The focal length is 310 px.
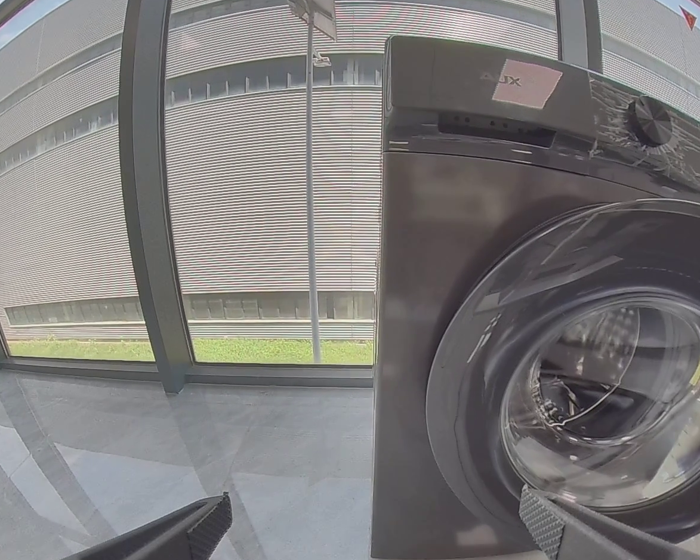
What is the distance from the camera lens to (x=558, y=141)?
26.6cm

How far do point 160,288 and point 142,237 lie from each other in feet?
0.646

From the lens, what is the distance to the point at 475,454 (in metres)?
0.336

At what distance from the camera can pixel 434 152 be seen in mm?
289

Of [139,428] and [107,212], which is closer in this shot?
[139,428]

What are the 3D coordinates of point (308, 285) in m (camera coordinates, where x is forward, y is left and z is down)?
(1.128, 0.149, 0.020)

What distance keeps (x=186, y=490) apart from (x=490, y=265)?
0.860 meters

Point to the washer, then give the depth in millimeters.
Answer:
(465, 243), 307 millimeters

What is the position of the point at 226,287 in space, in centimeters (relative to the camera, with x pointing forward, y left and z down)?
(114.8, 46.7, 1.7)

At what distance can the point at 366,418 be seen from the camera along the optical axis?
0.939 m

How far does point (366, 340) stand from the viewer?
117.1 centimetres

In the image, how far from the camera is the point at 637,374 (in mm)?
357

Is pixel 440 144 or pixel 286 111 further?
pixel 286 111

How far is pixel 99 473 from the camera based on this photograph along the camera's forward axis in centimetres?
65.1

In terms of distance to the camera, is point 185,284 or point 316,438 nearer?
point 316,438

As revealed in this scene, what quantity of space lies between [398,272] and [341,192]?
2.552ft

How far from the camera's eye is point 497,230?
30.0 centimetres

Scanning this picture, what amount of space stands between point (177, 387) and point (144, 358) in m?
0.291
